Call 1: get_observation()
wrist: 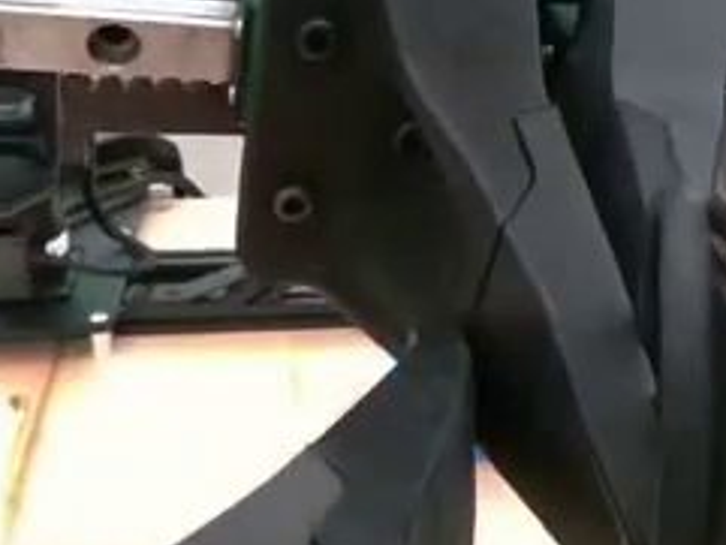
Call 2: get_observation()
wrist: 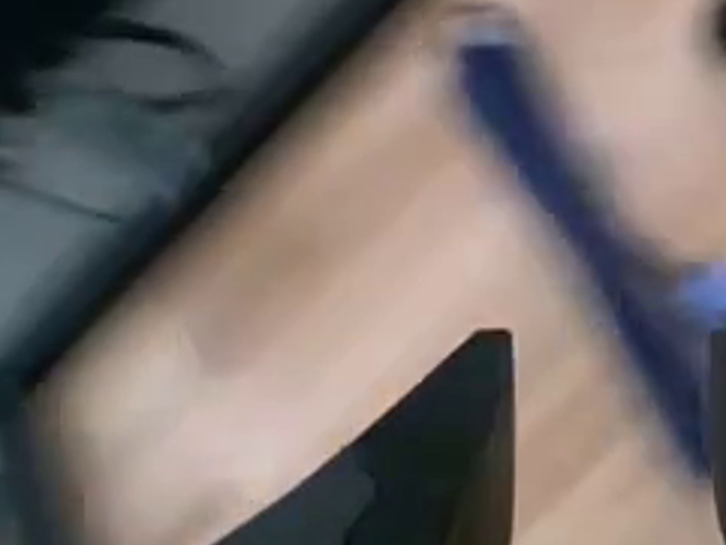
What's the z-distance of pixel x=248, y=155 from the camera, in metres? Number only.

0.401

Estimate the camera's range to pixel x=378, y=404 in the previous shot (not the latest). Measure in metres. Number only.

0.087

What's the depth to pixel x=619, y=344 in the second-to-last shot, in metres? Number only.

0.092

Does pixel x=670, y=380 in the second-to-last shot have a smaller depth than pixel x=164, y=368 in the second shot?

yes

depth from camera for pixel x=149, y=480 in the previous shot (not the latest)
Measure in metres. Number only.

0.532

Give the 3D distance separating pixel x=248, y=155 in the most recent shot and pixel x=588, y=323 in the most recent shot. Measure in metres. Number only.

0.176

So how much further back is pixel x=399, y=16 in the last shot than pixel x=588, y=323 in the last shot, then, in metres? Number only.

0.107

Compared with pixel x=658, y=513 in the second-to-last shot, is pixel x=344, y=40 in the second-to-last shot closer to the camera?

no

